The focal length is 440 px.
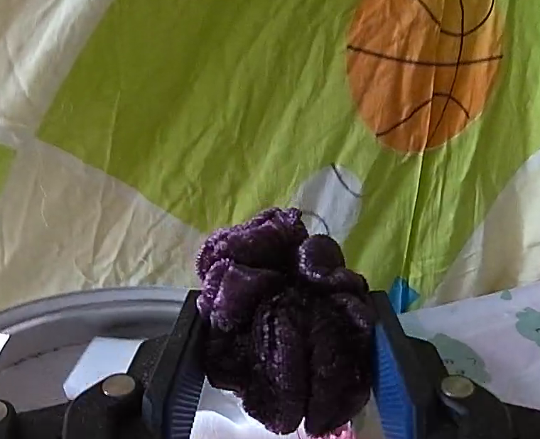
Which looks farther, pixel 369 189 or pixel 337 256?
pixel 369 189

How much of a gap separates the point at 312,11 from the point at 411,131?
116mm

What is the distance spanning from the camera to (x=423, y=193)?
334 millimetres

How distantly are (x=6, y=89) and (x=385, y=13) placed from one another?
269 millimetres

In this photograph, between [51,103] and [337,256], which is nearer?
[337,256]

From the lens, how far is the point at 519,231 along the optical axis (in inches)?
14.37

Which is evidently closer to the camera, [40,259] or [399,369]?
[399,369]

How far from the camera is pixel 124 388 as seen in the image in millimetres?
76

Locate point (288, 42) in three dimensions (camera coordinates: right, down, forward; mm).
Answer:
(12, -122, 284)

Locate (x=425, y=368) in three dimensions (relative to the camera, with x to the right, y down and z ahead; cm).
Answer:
(3.1, 3.1, 8.1)

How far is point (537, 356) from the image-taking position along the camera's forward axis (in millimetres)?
279

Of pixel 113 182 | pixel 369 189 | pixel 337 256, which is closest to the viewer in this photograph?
pixel 337 256

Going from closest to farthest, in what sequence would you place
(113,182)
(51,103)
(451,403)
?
(451,403), (51,103), (113,182)

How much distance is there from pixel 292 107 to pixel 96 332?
22.1 centimetres

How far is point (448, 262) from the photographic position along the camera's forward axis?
35.7 cm

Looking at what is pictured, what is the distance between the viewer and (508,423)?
2.43 inches

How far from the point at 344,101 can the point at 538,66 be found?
0.177m

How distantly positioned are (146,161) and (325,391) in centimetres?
24.0

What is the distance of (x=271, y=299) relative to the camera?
4.20 inches

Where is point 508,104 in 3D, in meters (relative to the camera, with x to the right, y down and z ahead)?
(0.197, -0.092, 0.313)

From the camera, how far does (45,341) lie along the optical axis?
0.292m

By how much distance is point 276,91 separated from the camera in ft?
0.972

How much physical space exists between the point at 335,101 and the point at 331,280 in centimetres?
21.5
